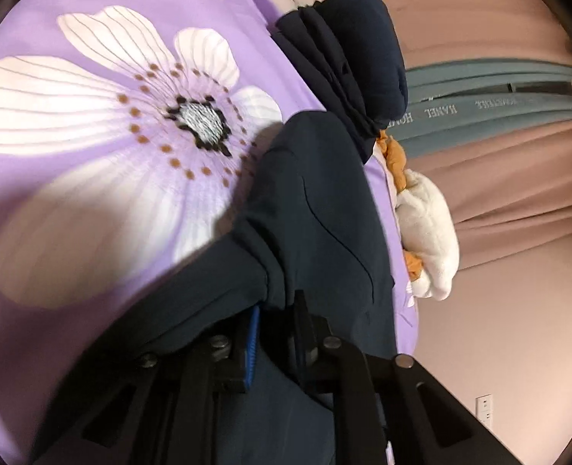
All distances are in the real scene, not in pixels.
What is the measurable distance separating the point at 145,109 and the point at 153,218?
2.22 inches

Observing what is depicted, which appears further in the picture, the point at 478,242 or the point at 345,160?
the point at 478,242

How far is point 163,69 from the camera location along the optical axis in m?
0.100

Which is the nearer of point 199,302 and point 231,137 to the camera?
point 199,302

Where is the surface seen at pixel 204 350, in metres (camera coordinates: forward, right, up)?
(0.069, -0.027, -0.040)

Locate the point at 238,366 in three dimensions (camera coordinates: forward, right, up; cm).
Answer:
(6.5, -1.5, -4.2)

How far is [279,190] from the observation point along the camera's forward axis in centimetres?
13.3

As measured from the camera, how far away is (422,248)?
65.0 cm

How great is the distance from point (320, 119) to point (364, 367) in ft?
0.663

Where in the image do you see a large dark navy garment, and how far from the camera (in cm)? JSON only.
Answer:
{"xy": [309, 201], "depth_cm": 16.6}

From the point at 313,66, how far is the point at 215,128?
0.274 metres

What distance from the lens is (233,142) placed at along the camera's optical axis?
0.481ft

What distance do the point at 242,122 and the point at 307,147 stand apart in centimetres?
5.3

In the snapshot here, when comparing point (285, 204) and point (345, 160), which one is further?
point (345, 160)

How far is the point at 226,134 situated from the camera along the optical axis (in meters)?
0.142

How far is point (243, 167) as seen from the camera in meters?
0.150

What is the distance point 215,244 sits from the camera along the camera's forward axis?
4.03 inches

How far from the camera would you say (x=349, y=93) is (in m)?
0.335
